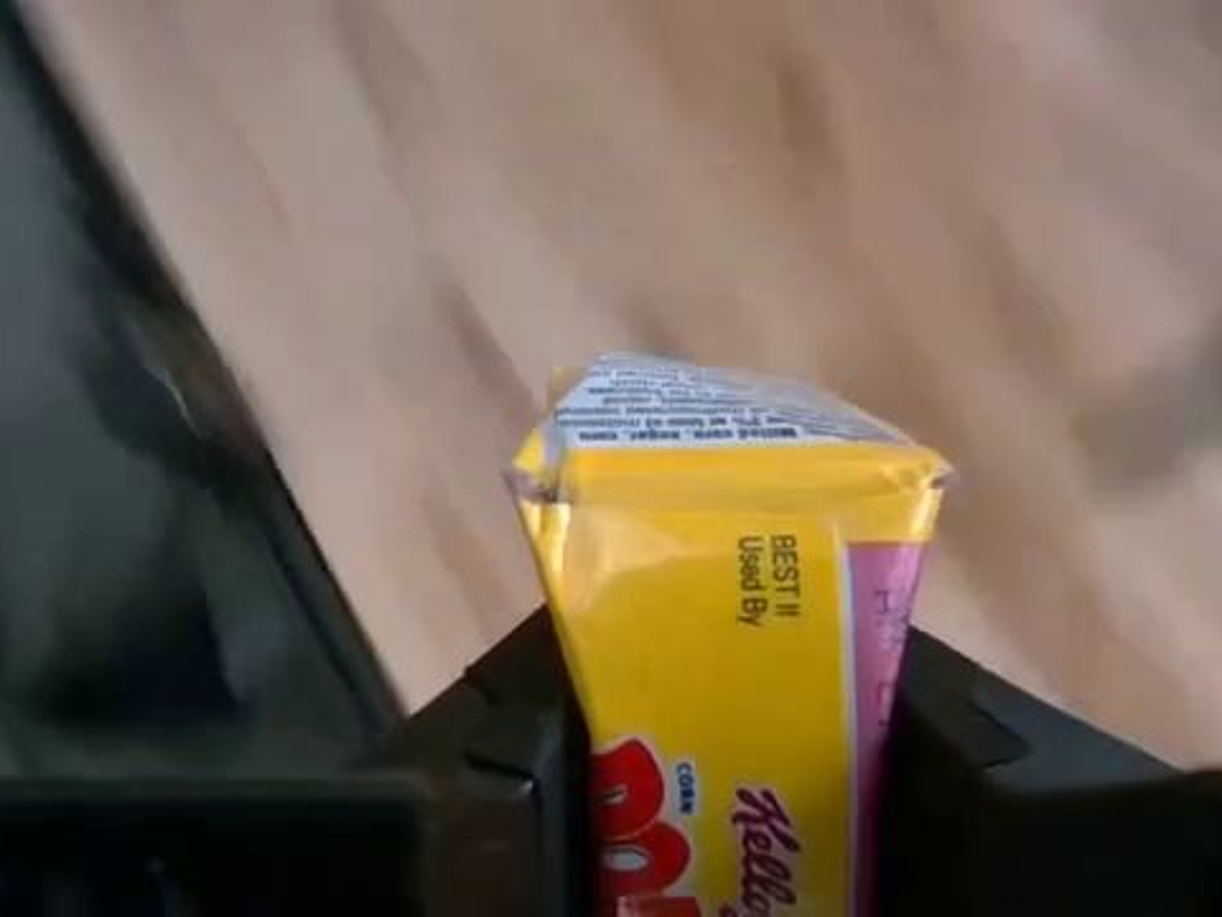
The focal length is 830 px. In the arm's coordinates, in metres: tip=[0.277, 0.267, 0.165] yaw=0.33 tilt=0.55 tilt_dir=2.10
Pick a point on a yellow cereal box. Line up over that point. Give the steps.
Yellow cereal box: at (729, 500)
Going straight down, the gripper lands at: (711, 600)
Offset right in the picture ≈ 0.003 m
Offset up in the picture ≈ 0.009 m
Picture right, in the arm's axes = (cos(yaw), sin(yaw)) = (cos(0.33), sin(0.33)) = (0.946, 0.324)
Picture up, in the arm's axes = (-sin(yaw), cos(yaw)) = (-0.324, 0.946)
Move = offset right · picture right + offset up · picture up = 0.003 · (0.946, 0.324) + 0.009 · (-0.324, 0.946) = (0.000, 0.009) m
Target = tip + move = (0.277, 0.267) + (0.000, 0.009) = (0.277, 0.276) m
Distance to move = √(0.000² + 0.009²) = 0.009 m
Lined up to begin with (within 0.02 m)? 0.009 < 0.02, so yes
